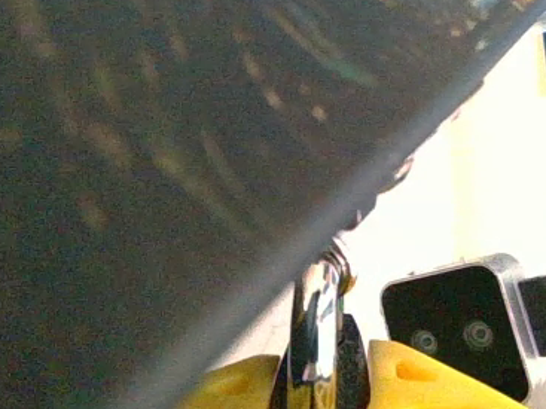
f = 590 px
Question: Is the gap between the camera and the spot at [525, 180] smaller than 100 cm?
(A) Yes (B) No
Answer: A

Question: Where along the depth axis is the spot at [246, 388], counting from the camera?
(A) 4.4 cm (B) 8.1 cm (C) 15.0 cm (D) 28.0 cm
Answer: B

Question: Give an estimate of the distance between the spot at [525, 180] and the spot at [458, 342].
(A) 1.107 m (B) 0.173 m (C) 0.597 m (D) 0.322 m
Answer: C

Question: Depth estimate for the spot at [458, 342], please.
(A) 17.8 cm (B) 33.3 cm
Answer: A

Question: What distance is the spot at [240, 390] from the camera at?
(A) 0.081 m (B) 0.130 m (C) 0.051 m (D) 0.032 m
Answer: A

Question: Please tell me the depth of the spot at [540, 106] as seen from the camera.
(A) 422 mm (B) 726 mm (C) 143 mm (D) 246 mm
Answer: B

